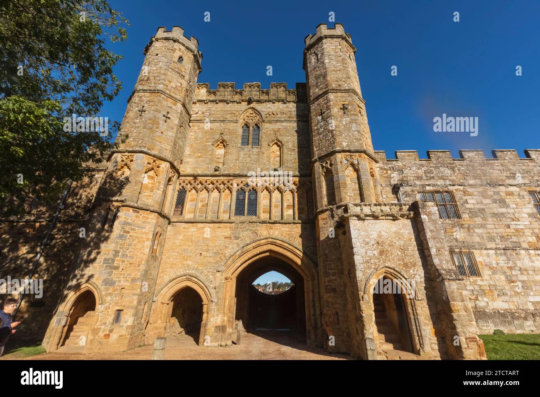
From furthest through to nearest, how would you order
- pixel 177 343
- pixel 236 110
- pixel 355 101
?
pixel 236 110
pixel 355 101
pixel 177 343

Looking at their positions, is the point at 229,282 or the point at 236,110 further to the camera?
the point at 236,110

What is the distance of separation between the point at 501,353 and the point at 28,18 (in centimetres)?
1710

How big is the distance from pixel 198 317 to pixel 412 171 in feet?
50.3

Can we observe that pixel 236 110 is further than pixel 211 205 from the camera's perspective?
Yes

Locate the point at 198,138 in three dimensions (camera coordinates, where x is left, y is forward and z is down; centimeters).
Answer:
(440, 1366, -373)

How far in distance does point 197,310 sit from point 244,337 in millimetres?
3953

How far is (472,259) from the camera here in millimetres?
10258

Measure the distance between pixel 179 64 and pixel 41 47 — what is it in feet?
23.4

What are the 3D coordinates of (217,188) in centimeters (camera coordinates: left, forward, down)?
(292, 1220, -56)

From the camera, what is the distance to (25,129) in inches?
229

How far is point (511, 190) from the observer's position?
1149 centimetres

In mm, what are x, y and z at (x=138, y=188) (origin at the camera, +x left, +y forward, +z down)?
(5859, 9828, -434)

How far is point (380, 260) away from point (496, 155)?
37.2 ft

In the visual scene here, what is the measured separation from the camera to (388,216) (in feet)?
25.6

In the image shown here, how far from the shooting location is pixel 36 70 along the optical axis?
7.58 meters

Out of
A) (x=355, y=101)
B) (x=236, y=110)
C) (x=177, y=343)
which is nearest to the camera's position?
(x=177, y=343)

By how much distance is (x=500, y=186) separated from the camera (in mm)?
11617

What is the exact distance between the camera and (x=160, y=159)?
1080cm

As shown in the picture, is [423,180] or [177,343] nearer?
[177,343]

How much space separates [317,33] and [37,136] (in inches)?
602

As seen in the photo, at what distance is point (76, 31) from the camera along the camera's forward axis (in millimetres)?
7418

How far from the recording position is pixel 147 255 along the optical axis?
926 cm
